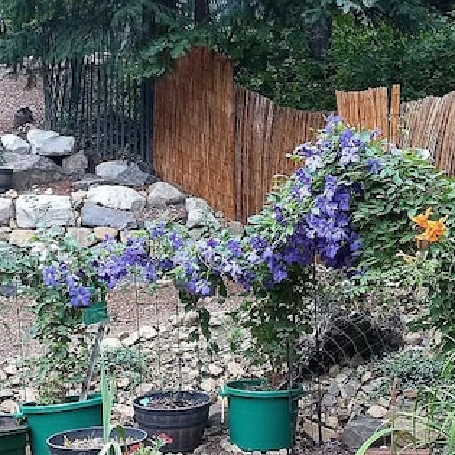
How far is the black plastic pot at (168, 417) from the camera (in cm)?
403.9
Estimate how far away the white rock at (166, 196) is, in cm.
850.8
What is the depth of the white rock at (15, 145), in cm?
885.2
